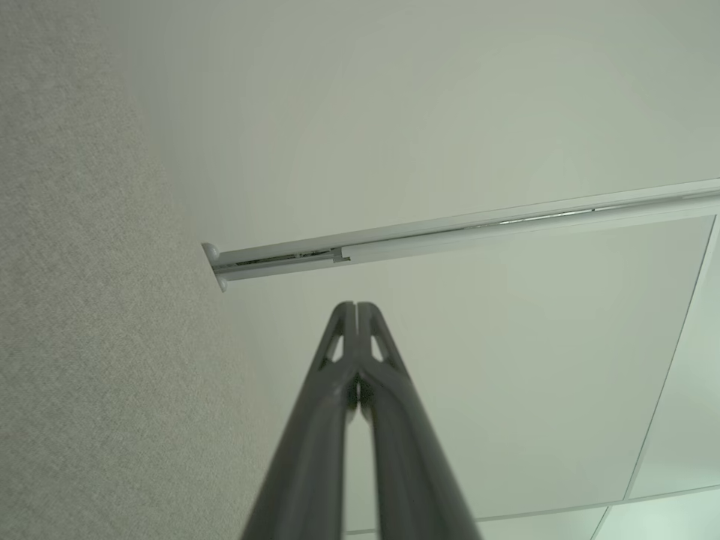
Input: distance from camera to the spot at (260,310)?
Output: 80 cm
Input: in the picture how much farther away the spot at (556,296) is than the spot at (31,134)
Output: 59 cm
Input: Give me the range from the camera to the spot at (684,463).
Output: 108 cm
Input: Tell me the distance from the viewpoint to the spot at (508,471).
Output: 108 cm
Input: Give me the direct distance from the spot at (684,463) to the spot at (31,134).
Output: 165 cm
Input: Next: the spot at (100,97) or the spot at (650,148), which is closer to the camera?
Output: the spot at (100,97)
